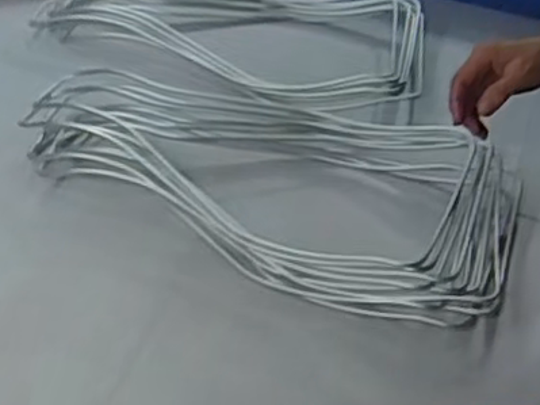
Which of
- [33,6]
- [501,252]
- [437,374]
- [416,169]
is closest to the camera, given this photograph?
[437,374]

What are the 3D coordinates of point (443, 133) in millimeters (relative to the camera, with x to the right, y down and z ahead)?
(210, -84, 1053)

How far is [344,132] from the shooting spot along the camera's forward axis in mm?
1087

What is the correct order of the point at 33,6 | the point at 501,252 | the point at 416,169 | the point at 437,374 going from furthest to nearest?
the point at 33,6 > the point at 416,169 > the point at 501,252 > the point at 437,374

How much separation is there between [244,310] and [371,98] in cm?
37.8

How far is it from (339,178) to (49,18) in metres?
0.492

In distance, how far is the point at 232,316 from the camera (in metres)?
0.893

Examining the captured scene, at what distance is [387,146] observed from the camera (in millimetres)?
1081

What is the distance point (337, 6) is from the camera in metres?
1.376

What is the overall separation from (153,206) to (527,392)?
435 millimetres

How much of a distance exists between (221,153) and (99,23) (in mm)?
332

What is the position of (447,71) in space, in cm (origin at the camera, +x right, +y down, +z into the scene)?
(27.9, -20.6, 136.5)

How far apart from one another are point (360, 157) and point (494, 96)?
26.1 centimetres

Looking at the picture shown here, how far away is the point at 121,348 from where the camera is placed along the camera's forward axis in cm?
86.1

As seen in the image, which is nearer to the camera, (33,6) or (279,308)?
(279,308)

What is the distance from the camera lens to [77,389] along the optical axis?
82.8cm

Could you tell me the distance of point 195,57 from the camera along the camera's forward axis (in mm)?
1225

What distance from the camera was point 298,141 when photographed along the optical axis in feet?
3.536

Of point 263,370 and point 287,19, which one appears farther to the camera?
point 287,19

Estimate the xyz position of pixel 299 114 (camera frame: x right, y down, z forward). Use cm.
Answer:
(3.8, -11.1, 110.2)

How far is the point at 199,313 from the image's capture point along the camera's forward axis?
0.894 m

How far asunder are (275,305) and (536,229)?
0.333m

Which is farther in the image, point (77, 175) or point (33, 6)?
point (33, 6)
